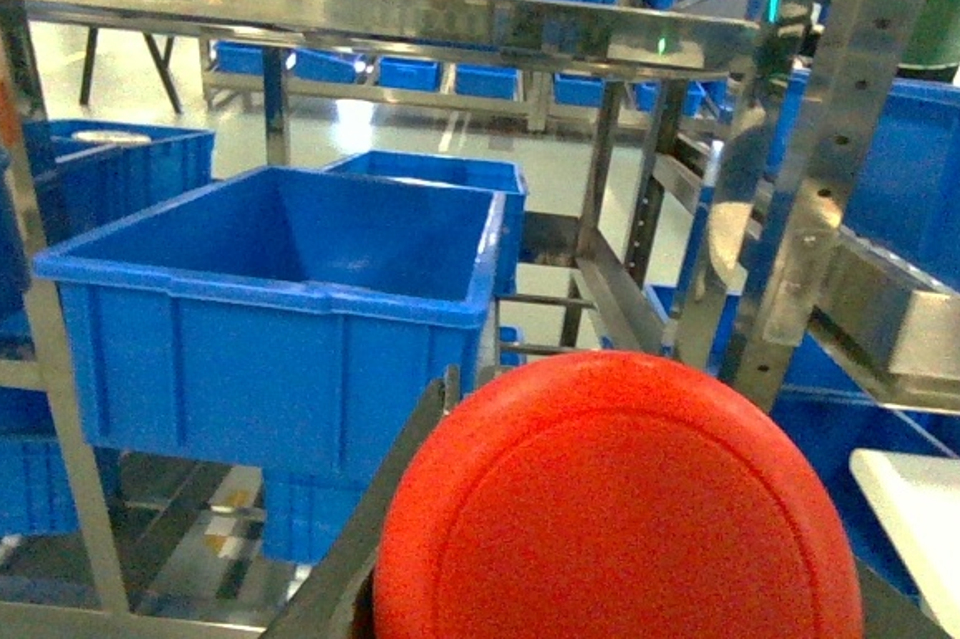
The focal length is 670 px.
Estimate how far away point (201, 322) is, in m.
0.507
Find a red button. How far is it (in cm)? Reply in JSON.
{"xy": [617, 521], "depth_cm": 6.2}
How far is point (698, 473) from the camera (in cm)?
6.8
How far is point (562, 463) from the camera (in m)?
0.063
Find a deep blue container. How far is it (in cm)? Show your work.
Pixel: (276, 326)
Edges: (63, 299), (477, 346)
Apparent size = sqrt((477 - 63)^2 + (346 - 299)^2) = 417 px
Physical size ≈ 31.9 cm
Distance = focal length * physical size / apparent size = 670 * 31.9 / 417 = 51.3 cm
